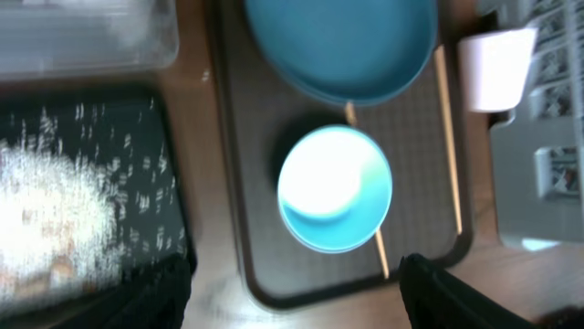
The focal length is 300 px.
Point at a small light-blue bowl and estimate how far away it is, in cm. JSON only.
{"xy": [335, 182], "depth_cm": 33.7}
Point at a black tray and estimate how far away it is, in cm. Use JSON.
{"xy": [297, 277], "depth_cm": 32.8}
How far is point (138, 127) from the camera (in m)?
0.285
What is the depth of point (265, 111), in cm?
32.0
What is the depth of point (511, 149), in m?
0.378
